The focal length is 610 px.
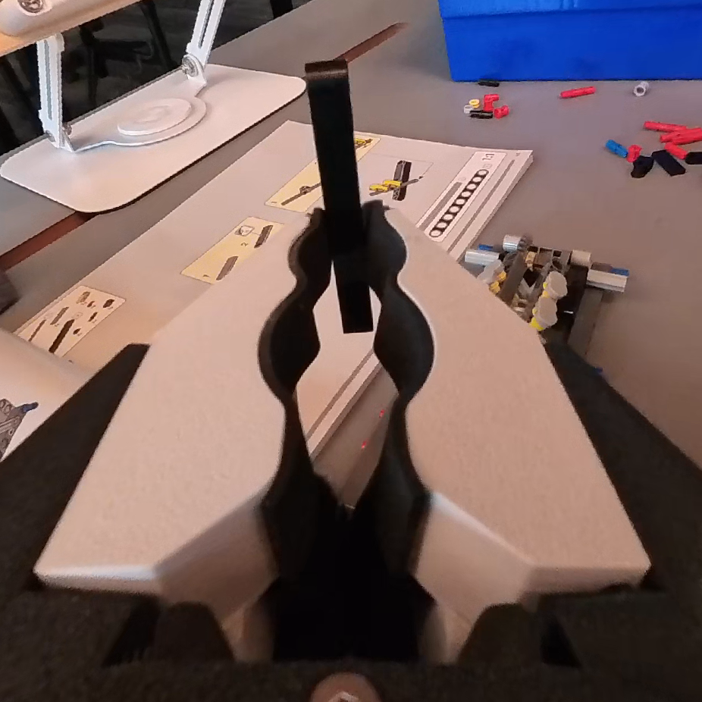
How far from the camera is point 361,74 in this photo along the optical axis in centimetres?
50.6

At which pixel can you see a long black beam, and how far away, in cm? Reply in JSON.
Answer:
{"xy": [333, 162], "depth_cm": 12.0}

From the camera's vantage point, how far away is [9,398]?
0.251 m

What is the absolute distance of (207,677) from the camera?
0.181 ft

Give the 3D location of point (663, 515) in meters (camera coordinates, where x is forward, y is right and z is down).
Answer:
(0.073, 0.036, 0.018)

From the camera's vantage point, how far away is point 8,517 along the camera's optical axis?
0.237ft

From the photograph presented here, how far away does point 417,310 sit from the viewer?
0.335 feet

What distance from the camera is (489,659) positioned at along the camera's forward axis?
6.0 centimetres

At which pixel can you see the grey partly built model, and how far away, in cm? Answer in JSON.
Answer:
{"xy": [544, 276], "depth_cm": 24.7}

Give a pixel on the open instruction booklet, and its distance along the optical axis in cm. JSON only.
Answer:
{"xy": [462, 186], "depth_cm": 35.5}

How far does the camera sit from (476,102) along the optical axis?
424 mm

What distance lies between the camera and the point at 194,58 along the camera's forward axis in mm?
515
